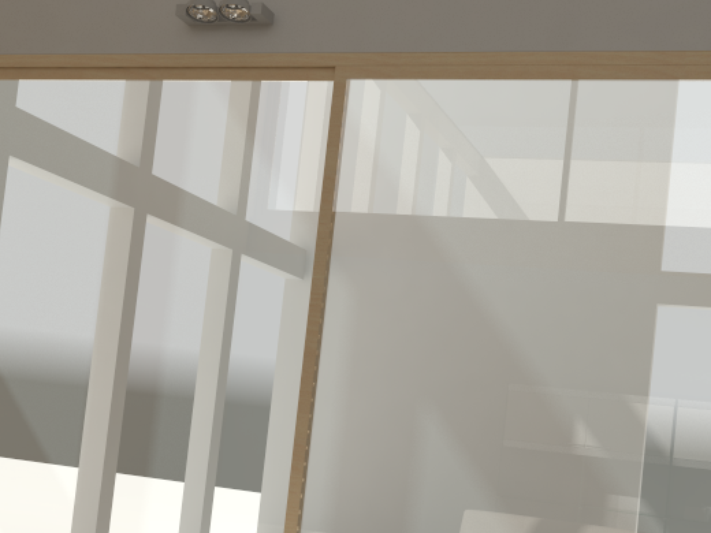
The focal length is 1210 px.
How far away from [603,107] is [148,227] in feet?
5.87

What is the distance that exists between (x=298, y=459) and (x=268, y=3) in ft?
5.77

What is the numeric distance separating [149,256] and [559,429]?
1732 mm

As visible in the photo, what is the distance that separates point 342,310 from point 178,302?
0.68m

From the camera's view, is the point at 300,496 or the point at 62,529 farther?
the point at 62,529

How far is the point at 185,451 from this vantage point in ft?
15.0

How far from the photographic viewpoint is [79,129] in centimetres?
495

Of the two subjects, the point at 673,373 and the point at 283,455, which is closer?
the point at 673,373

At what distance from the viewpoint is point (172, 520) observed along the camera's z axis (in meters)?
4.56

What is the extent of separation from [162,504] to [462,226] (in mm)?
1557

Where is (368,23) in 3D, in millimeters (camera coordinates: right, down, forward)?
(45, -902, 4600)

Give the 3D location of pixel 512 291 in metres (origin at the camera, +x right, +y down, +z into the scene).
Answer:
(0.54, 0.09, 4.28)

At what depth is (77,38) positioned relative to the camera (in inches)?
196

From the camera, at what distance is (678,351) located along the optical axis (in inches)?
161

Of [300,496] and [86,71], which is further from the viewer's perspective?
[86,71]

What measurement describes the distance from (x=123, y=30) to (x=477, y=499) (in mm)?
2340

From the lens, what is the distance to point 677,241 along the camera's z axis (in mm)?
4135

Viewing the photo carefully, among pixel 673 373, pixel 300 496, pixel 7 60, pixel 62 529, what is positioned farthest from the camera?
pixel 7 60

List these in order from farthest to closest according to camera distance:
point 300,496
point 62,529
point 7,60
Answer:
point 7,60 > point 62,529 > point 300,496

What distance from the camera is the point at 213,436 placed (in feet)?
15.0

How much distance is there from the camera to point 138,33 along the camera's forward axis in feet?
16.1

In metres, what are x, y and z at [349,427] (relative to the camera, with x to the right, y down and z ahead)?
(-0.02, 0.58, 4.38)

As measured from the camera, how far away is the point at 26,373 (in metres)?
4.85
